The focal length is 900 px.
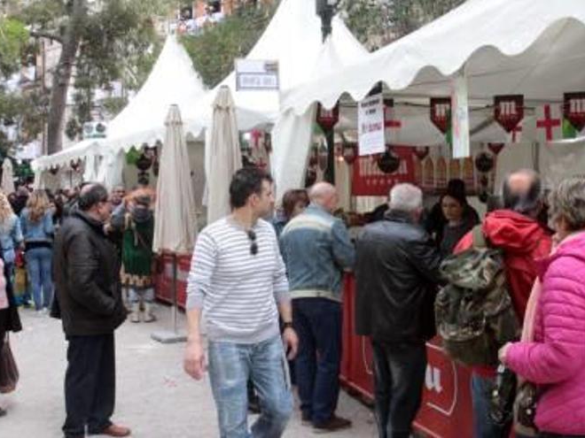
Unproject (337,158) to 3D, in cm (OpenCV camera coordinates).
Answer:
(66, -89, 1340)

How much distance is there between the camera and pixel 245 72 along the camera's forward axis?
925 centimetres

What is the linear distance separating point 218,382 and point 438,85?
427 centimetres

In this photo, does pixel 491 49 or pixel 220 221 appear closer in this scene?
pixel 220 221

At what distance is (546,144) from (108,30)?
19226mm

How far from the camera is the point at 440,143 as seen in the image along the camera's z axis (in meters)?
11.7

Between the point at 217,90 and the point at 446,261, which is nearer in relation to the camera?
the point at 446,261

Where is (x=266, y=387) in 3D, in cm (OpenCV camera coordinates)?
(-14, 92, 494)

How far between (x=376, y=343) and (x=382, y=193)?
21.4 feet

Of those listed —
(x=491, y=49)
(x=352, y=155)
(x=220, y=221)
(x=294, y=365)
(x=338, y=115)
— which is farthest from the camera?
(x=352, y=155)

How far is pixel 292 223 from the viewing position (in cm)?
671

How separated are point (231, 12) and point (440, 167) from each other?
730 inches

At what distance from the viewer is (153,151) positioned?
17491 mm

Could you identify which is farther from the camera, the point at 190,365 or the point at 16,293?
the point at 16,293

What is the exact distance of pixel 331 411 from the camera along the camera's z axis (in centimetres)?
664

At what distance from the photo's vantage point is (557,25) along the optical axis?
6143mm

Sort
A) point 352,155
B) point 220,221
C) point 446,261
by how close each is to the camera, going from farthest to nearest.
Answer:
point 352,155 > point 220,221 > point 446,261

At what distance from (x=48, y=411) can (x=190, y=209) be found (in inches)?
137

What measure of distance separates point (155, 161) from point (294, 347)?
1274cm

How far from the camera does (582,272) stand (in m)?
3.14

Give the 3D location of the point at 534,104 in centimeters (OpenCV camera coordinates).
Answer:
(267, -126, 990)

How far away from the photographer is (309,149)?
8.19m

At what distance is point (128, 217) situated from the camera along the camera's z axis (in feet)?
40.2
